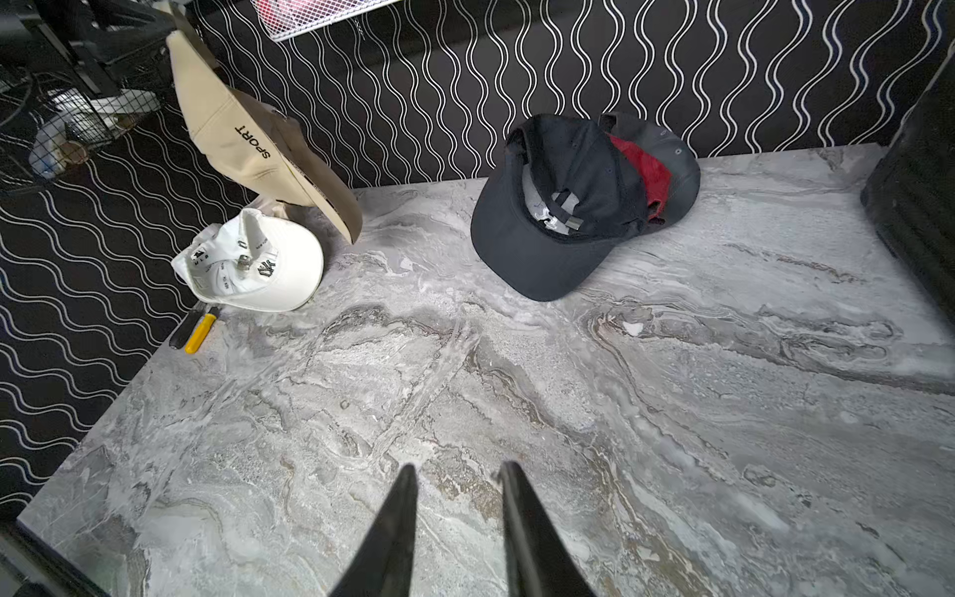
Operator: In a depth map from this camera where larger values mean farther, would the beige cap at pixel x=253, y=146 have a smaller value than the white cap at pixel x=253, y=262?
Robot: Yes
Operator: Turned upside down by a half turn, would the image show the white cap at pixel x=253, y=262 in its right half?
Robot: Yes
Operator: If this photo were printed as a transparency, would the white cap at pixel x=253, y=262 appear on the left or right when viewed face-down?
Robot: Right
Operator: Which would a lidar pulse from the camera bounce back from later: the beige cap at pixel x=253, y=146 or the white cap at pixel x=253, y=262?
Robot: The white cap
